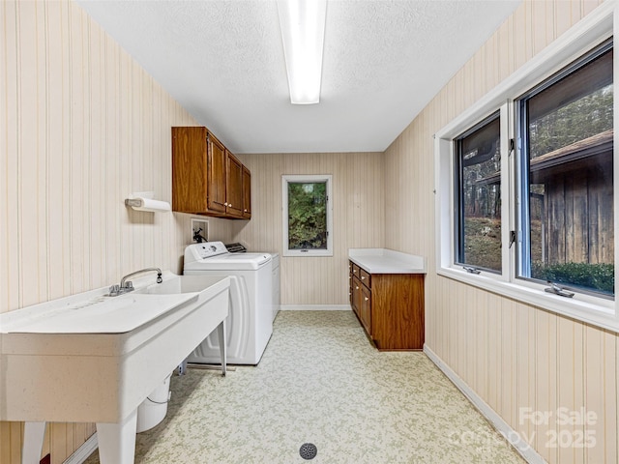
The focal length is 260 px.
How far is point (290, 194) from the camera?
424 cm

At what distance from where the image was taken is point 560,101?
52.3 inches

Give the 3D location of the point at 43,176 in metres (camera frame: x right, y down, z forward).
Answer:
(-1.25, -0.26, 1.22)

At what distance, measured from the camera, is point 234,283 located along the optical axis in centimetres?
244

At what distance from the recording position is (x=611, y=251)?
3.60ft

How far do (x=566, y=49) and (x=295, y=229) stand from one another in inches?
136

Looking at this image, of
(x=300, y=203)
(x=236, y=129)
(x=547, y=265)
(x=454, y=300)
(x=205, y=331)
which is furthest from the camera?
(x=300, y=203)

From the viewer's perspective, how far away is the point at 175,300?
1.41 m

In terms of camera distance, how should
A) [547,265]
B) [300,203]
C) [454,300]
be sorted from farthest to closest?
[300,203]
[454,300]
[547,265]

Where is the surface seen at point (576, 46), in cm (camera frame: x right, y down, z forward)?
(117, -81, 115)

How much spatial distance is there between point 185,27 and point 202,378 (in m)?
2.55

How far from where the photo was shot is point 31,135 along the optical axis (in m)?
1.17

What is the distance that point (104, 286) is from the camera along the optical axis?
1.58m

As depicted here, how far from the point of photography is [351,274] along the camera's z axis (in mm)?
3914

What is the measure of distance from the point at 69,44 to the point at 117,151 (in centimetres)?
56

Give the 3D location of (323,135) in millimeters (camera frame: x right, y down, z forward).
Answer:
(180, -1232, 3352)

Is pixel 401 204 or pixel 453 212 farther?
pixel 401 204

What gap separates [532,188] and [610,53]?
65 centimetres

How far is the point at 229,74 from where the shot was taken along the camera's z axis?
2025 millimetres

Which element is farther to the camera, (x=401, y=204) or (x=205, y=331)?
(x=401, y=204)

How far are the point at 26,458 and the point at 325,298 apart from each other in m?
3.35

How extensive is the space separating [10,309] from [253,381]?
5.29ft

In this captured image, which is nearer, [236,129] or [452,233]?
[452,233]
